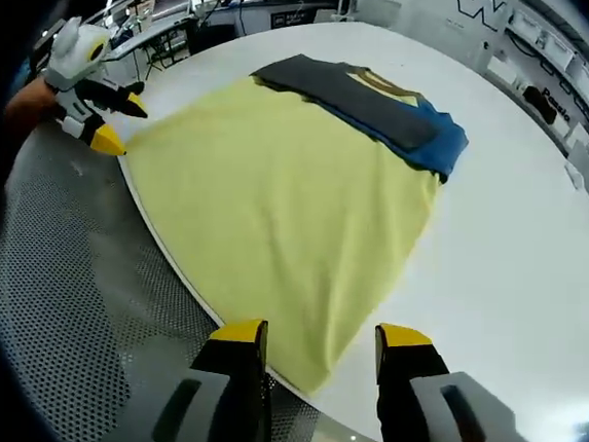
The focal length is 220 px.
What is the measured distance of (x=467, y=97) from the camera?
1.126ft

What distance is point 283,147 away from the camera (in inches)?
8.75

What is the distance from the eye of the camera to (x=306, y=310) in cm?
14.6

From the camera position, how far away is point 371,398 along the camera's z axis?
0.365ft

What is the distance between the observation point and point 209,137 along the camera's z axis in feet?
0.772

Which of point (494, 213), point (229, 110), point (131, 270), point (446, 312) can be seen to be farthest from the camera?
point (229, 110)

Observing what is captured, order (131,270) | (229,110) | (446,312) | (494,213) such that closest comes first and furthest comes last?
(446,312) → (131,270) → (494,213) → (229,110)

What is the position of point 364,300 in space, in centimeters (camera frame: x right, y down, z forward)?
(5.1, 5.9, 14.6)

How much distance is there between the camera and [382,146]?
0.223 meters

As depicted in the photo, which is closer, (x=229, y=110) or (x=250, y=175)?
(x=250, y=175)

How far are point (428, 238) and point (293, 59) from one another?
0.391 meters

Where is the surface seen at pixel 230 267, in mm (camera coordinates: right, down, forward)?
(-50, 36, 163)

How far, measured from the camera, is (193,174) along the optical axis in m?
0.209

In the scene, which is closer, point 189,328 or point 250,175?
point 189,328

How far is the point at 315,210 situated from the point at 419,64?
58.7 centimetres

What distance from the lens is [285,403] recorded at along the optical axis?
4.47 inches

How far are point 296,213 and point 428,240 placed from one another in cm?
12.2

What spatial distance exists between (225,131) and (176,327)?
0.710 feet

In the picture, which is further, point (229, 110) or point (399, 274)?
point (229, 110)

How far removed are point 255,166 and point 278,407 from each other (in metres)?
0.213

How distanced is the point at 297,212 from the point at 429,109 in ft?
0.911

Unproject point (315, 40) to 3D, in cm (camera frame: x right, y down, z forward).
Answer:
(4.4, -50.0, 44.6)

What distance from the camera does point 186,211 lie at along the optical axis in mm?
188
